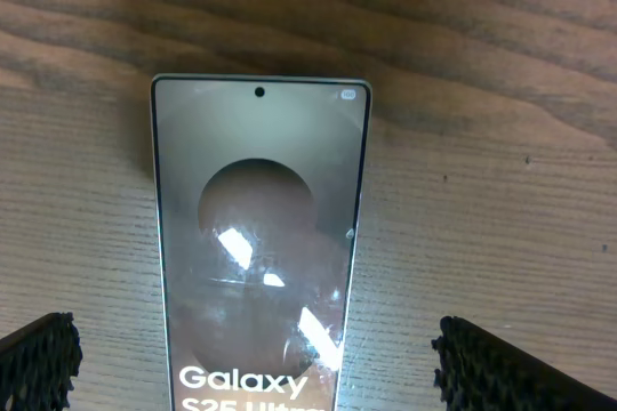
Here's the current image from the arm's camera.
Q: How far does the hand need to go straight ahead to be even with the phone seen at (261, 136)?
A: 60 millimetres
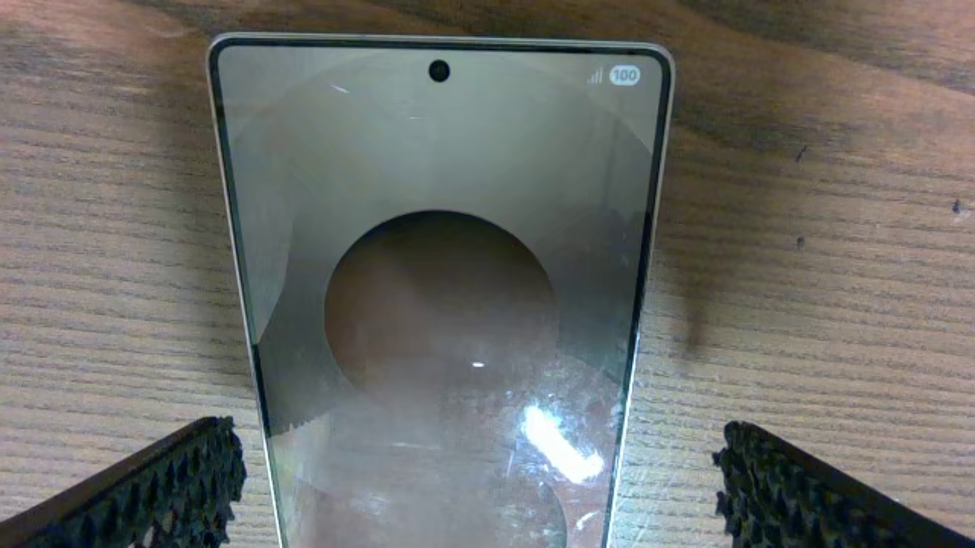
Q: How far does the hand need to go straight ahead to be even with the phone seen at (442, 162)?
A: 16 millimetres
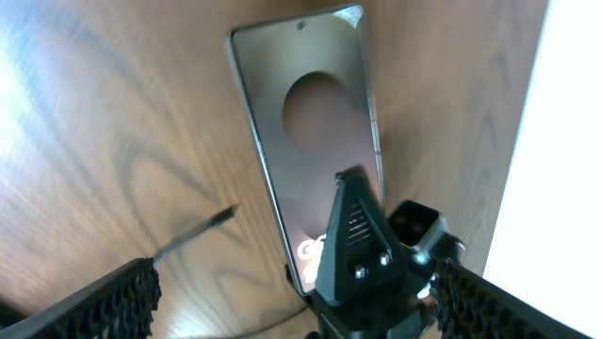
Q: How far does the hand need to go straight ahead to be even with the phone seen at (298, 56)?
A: 91 millimetres
